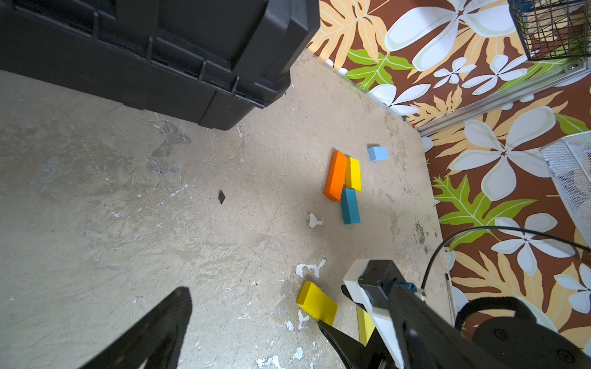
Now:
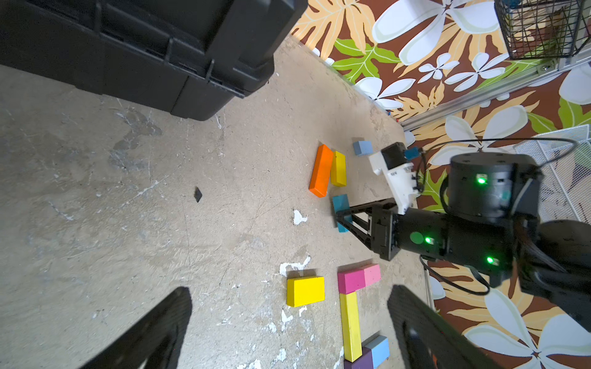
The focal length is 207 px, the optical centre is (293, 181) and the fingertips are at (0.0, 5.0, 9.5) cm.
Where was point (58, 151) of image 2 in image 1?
[109, 158]
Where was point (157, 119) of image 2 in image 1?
[187, 130]
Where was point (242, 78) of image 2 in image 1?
[262, 91]
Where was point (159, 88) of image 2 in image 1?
[191, 102]
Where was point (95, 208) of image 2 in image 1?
[136, 207]
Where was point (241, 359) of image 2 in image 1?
[260, 353]
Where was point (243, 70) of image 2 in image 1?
[264, 84]
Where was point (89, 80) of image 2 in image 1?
[134, 98]
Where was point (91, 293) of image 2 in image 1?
[132, 281]
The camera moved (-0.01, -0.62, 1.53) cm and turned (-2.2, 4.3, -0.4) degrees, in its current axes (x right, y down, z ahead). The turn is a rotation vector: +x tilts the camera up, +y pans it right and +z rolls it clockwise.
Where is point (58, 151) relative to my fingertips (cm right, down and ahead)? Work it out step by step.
In image 1: (109, 158)
Lens distortion: small
Corrected for the turn = (109, 158) rotated by (2.2, -4.3, 0.4) degrees = (78, 146)
Parallax in x = 78 - 58 = 20 px
Pixels from centre = 78 - 293 = -215 px
Depth = (focal length * move right - pixels from centre * move ahead) / parallax = (207 * (-0.01) - (-215) * 1.53) / 20 = (-2.07 - (-328.95)) / 20 = 326.88 / 20 = 16.3 cm
Right of the camera ~ -18.6 cm
Down from the camera ~ -2.2 cm
Offset = (right, down, depth) - fingertips = (-18.6, -2.2, 16.3) - (0.0, 5.0, 9.5) = (-18.6, -7.2, 6.8) cm
Would closing now pinch that exact spot? no
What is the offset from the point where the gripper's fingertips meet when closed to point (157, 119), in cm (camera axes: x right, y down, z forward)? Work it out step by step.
In image 1: (187, 130)
Lens distortion: small
Corrected for the turn = (187, 130) rotated by (2.2, -4.3, 0.4) degrees = (166, 118)
Parallax in x = 166 - 157 = 9 px, too small to triangulate
Depth ~ 21.4 cm
Right of the camera ~ -14.0 cm
Down from the camera ~ -6.0 cm
Offset = (right, down, depth) - fingertips = (-14.0, -6.0, 21.4) - (0.0, 5.0, 9.5) = (-14.0, -11.0, 11.9) cm
Would closing now pinch that exact spot? no
